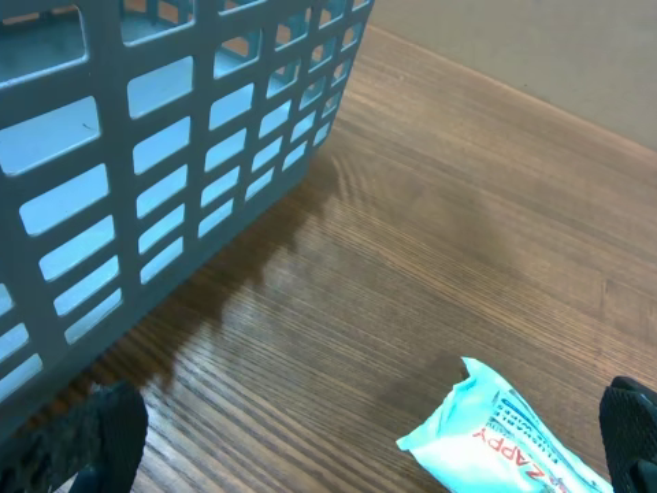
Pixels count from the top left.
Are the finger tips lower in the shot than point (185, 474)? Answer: No.
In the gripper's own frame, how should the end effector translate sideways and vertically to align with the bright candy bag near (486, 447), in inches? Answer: Shift 1.9 in right and 3.4 in down.
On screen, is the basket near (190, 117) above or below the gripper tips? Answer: In the camera image, the basket near (190, 117) is above the gripper tips.
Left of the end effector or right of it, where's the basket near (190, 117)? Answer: Left.
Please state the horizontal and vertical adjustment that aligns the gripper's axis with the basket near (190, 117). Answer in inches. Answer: Go 2.5 in left and 1.8 in up.
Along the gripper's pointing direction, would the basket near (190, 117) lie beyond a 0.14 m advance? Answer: No.
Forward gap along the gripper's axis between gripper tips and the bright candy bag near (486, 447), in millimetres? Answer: About 61 mm.
